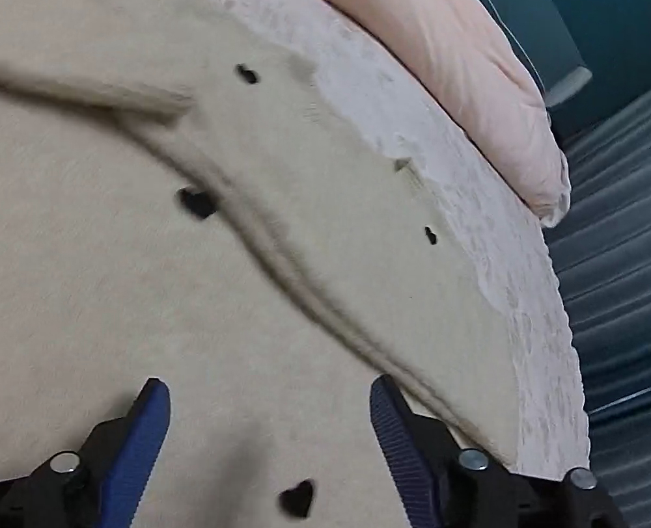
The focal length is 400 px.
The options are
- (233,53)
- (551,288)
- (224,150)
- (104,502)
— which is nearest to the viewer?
(104,502)

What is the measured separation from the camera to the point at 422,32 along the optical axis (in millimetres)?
678

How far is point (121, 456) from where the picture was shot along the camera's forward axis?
0.07 m

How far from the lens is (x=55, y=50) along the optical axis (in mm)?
153

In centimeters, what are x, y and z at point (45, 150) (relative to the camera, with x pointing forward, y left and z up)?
(13.4, 11.6, 5.0)

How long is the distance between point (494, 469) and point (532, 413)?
0.54m

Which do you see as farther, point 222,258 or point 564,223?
point 564,223

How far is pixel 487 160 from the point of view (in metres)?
1.05

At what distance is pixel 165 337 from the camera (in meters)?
0.15

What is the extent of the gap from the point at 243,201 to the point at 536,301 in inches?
31.26

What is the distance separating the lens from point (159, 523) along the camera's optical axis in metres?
0.11

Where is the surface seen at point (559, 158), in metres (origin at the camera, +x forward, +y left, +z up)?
(1.288, -0.890, 0.392)

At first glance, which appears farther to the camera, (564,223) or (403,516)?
(564,223)

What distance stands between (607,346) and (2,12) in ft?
5.93

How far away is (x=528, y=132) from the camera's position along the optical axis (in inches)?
42.50

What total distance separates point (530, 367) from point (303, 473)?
0.54m

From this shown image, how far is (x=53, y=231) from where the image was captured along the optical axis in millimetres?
127
